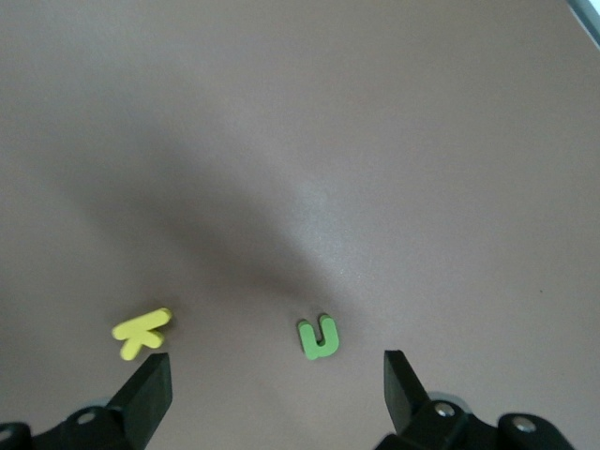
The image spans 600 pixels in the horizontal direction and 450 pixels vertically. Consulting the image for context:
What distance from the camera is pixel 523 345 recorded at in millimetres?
256

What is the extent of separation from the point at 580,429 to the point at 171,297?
0.307m

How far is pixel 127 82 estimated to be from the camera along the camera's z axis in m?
0.215

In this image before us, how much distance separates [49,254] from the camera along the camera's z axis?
21.4cm

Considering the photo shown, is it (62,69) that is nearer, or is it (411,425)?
(411,425)

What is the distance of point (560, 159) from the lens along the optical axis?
0.254m

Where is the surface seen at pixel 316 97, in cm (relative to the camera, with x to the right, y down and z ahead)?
(0.9, -8.2, 23.1)

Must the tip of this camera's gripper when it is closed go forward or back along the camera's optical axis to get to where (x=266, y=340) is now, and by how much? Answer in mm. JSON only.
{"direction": "forward", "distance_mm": 70}

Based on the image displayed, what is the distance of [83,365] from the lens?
220 mm

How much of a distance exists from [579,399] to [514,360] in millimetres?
62

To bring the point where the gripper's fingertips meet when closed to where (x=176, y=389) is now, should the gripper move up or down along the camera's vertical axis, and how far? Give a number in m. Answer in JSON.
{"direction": "down", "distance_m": 0.043}

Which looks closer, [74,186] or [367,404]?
[74,186]

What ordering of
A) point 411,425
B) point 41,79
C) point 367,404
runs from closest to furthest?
point 411,425 → point 41,79 → point 367,404

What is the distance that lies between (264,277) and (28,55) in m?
0.189

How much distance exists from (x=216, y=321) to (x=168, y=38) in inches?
6.90

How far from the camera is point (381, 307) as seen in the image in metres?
0.242

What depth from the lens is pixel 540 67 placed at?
0.249m

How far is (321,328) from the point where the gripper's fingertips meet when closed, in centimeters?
7.4

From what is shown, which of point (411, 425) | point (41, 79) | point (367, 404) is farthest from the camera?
point (367, 404)

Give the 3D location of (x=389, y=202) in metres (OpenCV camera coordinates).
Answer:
(0.058, -0.016, 0.240)

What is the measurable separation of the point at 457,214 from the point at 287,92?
0.456 feet

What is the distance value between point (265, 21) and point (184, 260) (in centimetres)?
15.7

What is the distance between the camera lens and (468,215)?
24.7 centimetres

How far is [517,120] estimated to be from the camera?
0.249 m

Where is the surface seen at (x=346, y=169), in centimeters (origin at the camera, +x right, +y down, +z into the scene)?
(2.9, -3.7, 23.6)

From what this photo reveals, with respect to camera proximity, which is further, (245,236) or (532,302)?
(532,302)

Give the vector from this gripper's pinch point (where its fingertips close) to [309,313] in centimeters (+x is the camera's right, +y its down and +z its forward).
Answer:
(1.6, -0.3, 7.3)
